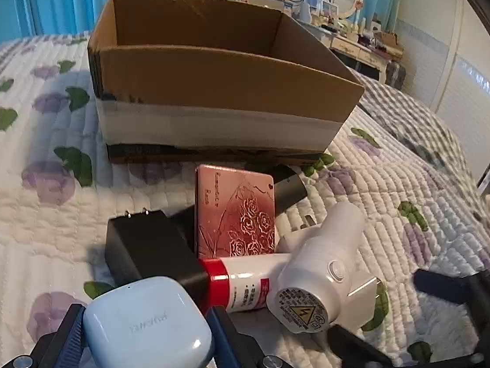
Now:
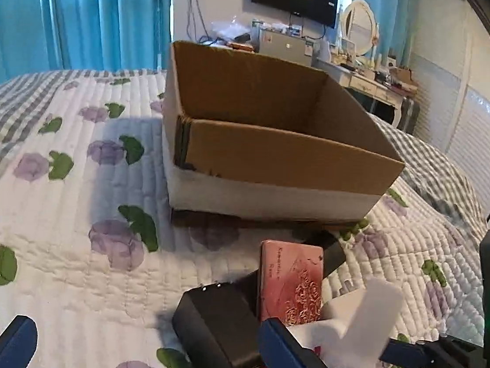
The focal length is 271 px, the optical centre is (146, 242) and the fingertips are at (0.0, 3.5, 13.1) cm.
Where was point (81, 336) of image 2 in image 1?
[2, 266]
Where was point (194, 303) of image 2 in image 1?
[118, 231]
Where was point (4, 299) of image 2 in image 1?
out of view
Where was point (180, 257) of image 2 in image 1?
[117, 192]
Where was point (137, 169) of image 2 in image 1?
[79, 114]
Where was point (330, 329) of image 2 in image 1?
[285, 262]
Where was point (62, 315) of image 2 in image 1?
out of view
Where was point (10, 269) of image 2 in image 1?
out of view
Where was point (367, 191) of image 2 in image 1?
[322, 116]
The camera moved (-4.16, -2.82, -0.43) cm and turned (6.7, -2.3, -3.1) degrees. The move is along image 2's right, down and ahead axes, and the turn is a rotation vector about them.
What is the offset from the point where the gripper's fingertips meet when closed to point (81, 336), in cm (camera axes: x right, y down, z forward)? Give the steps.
In image 1: (2, 266)
Lens distortion: too large to triangulate
Estimated depth: about 15.0 cm
Right of the camera: about -3.9 cm
Down from the camera: about 5.6 cm
Offset = (right, down, depth) - fingertips = (-3.9, 5.6, 15.0) - (0.0, 3.5, 13.1) = (-3.9, 2.1, 1.9) cm
Between the fingers? no
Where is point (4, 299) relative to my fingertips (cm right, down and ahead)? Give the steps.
In image 1: out of view, so can't triangulate
Estimated depth: about 13.1 cm
Right of the camera: about -7.8 cm
Down from the camera: about 3.1 cm
Offset = (right, down, depth) - fingertips = (-7.8, 3.1, 13.1) - (0.0, 3.5, 13.1) = (-7.8, -0.4, 0.0) cm
Between the fingers? no
